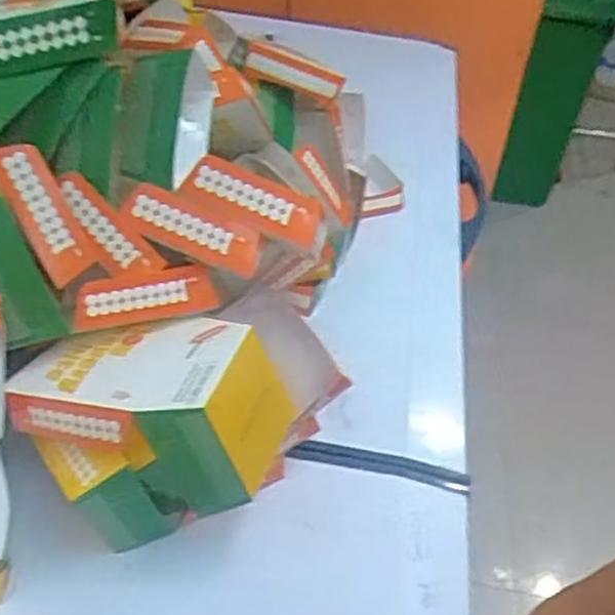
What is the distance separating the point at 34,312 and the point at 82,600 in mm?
219

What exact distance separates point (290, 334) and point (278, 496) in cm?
13.9

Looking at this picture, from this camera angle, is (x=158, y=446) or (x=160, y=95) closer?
(x=158, y=446)

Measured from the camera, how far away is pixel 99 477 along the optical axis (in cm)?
54.1

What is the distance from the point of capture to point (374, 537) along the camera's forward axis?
0.657 metres

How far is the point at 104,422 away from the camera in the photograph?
52.2cm

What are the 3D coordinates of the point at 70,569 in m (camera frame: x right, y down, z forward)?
(-0.179, 0.198, 0.594)

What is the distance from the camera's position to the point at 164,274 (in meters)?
0.568

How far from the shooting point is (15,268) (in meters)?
0.534

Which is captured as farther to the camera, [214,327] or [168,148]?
[168,148]

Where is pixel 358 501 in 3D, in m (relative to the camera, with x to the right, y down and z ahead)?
(0.044, 0.168, 0.683)

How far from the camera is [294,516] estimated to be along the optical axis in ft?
2.171

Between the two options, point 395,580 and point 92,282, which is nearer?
point 92,282

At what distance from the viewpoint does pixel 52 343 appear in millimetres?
560

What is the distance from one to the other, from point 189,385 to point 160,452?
5.0 cm

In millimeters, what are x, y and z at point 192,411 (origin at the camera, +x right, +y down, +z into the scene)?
(-75, 67, 509)

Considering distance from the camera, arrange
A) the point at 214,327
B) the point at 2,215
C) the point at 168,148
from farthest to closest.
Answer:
the point at 168,148 → the point at 214,327 → the point at 2,215

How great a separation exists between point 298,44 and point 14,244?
3.897 ft

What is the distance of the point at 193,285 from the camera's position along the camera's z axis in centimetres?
57.9

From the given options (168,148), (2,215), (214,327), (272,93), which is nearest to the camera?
(2,215)

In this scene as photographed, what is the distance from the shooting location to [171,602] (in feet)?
1.967

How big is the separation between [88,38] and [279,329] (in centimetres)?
27.0

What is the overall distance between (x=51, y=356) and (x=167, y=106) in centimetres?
21.8
